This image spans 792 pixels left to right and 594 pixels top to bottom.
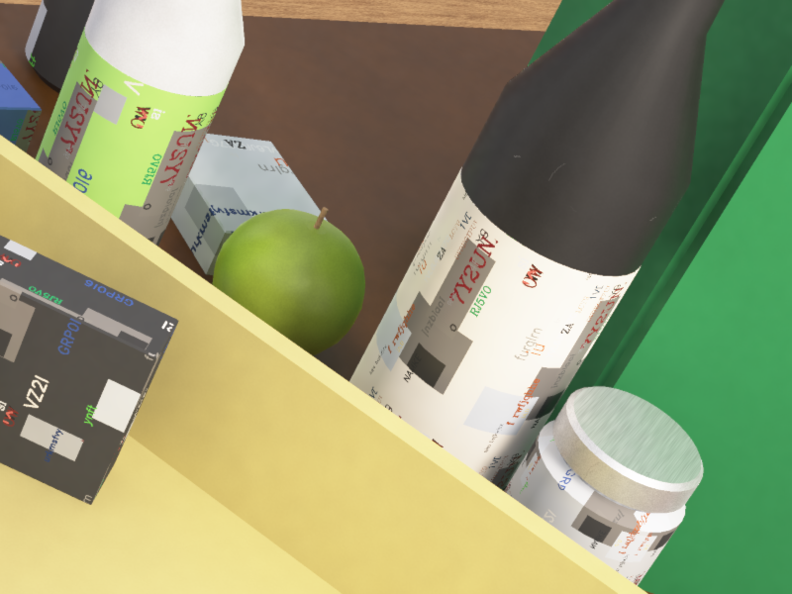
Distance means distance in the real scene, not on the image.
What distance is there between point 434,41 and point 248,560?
604 millimetres

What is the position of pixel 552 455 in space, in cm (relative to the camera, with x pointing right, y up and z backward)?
(5.8, -5.8, -60.5)

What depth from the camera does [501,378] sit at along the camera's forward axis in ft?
1.999

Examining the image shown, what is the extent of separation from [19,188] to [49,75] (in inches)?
8.90

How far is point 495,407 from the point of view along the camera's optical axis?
616 millimetres

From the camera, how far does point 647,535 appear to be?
598mm

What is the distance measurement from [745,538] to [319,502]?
199 millimetres

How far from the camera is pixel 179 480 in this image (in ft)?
2.088

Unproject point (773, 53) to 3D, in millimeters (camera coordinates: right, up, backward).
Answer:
(139, 90, -609)

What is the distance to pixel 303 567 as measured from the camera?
0.626m

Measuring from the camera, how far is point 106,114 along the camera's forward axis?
0.661m

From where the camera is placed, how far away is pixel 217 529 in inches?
24.51

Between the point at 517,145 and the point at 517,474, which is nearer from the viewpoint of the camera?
the point at 517,145

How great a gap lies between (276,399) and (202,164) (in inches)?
8.74

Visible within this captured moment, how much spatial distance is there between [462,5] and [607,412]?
11.436ft

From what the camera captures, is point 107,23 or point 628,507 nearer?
point 628,507

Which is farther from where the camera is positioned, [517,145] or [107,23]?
[107,23]

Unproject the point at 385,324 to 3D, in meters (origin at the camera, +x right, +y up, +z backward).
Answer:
(-0.004, -0.011, -0.638)

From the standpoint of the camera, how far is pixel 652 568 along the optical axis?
2.324ft

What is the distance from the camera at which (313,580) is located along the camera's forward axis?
62.2 centimetres

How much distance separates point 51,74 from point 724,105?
0.370 meters
